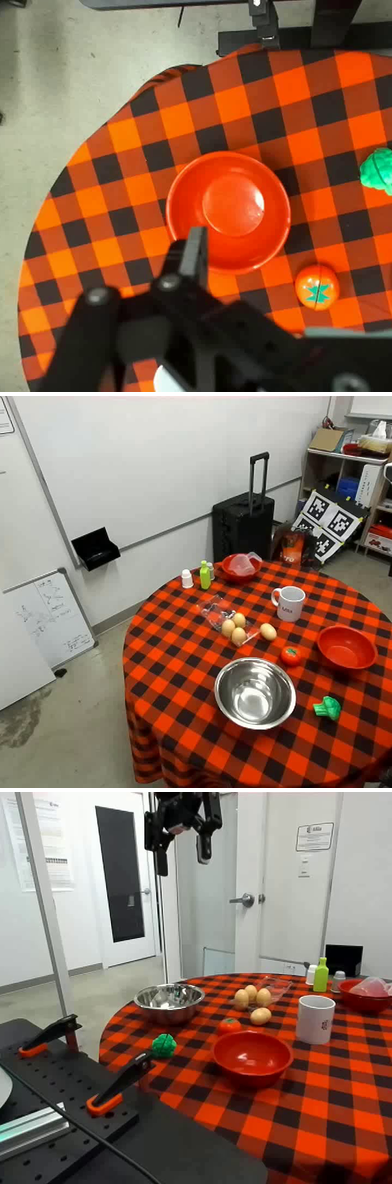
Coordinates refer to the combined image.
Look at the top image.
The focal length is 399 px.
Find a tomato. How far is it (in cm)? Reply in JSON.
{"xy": [318, 287], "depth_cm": 52.7}
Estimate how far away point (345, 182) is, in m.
0.537
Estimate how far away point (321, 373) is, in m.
0.075
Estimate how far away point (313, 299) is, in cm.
53.3
